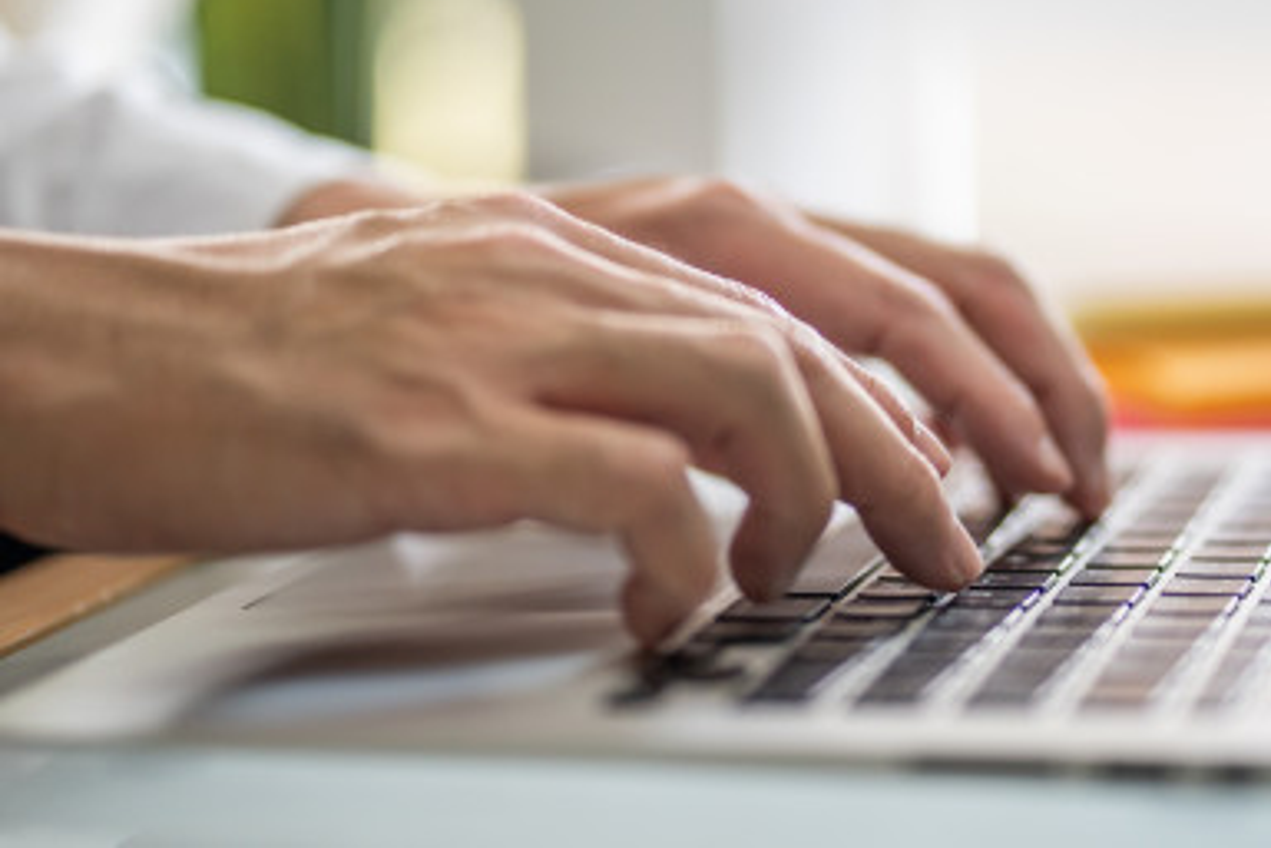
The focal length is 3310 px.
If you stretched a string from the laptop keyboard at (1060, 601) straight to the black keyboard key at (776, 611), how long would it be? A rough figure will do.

0.06 meters.

